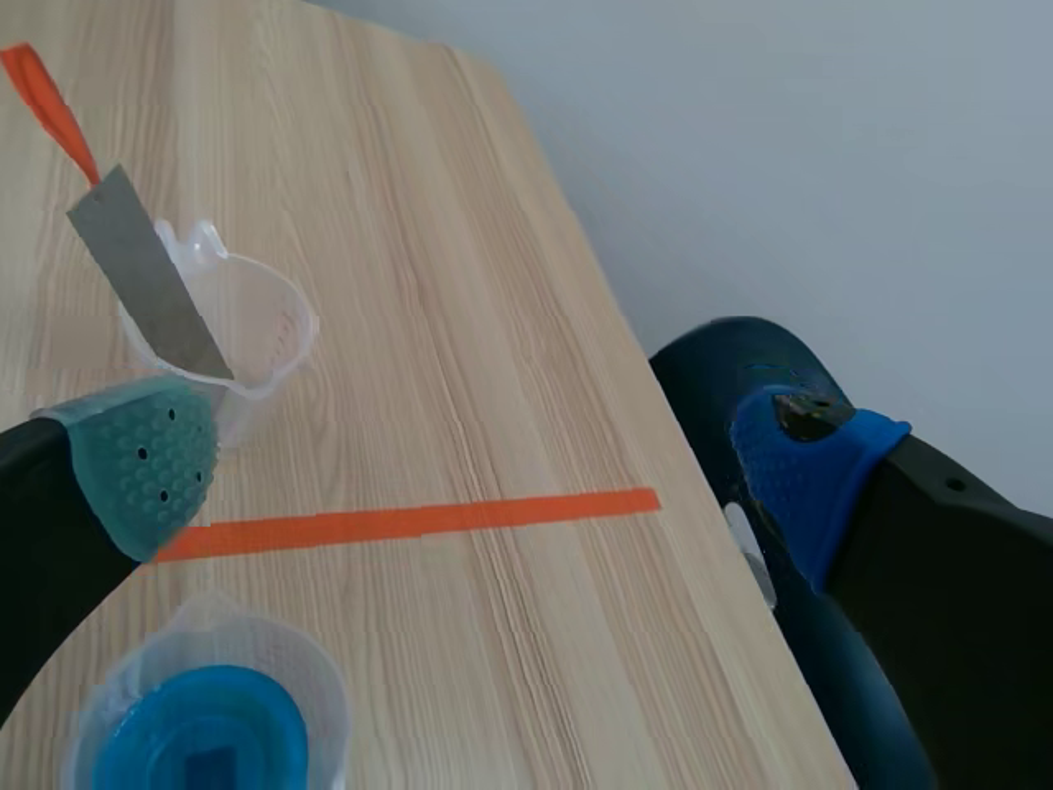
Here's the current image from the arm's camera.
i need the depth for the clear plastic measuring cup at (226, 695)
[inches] 11.5 inches.
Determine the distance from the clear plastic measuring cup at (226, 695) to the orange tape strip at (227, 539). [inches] 3.6 inches.
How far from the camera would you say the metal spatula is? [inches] 11.9 inches.
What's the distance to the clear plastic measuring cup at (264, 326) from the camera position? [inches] 15.5 inches.
